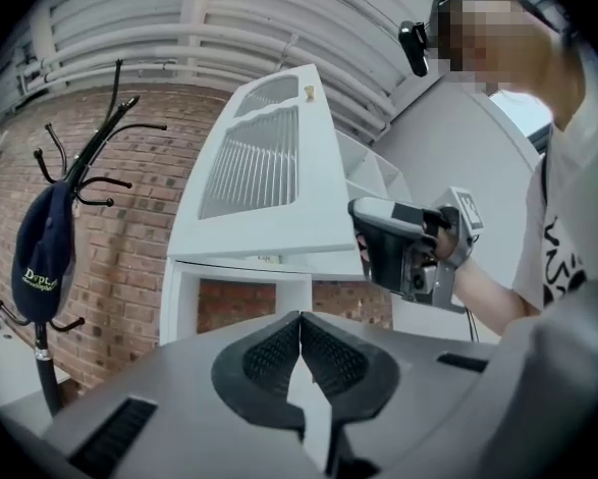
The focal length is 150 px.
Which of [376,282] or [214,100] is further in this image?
[214,100]

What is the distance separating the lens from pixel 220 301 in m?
0.503

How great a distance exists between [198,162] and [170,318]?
1.040 ft

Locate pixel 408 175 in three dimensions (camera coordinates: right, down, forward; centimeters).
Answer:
(91.4, -52.8, 107.5)

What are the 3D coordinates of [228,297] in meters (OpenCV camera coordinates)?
(-0.257, 0.213, 0.520)

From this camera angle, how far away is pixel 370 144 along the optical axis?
4.819 feet

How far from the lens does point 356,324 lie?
0.081 metres

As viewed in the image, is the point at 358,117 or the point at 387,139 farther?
the point at 387,139

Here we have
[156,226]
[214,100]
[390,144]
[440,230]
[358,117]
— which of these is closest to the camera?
[440,230]

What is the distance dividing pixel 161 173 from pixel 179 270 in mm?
591

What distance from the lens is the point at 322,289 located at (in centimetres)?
69.4

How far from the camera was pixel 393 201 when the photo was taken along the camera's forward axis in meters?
0.144

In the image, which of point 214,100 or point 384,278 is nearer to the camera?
point 384,278

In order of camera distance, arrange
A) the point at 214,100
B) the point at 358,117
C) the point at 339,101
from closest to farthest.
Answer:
the point at 214,100 → the point at 339,101 → the point at 358,117

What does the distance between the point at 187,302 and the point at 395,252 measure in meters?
0.408

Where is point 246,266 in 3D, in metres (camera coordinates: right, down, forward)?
(-0.105, 0.054, 0.293)

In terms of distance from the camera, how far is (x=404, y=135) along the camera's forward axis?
109.0cm

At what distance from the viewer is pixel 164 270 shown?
44.4 centimetres

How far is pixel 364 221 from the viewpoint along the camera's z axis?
154mm

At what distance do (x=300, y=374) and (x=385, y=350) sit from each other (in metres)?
0.356

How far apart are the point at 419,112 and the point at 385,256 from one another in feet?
5.556

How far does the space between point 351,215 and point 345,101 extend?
4.323 ft

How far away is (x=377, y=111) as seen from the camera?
3.823 ft
